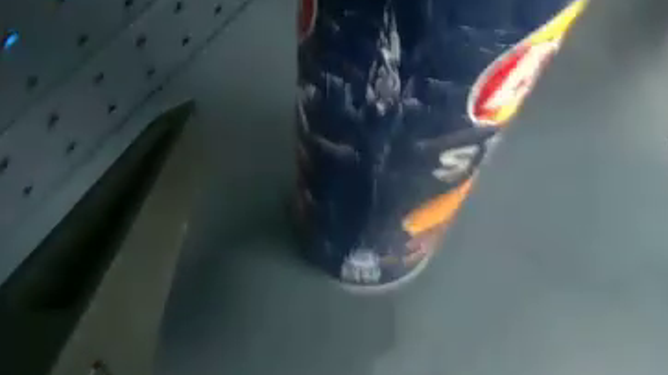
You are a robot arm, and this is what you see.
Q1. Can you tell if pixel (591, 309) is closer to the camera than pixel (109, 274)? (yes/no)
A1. no

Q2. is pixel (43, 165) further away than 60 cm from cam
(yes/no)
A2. no

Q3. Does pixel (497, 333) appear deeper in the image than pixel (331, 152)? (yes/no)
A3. yes

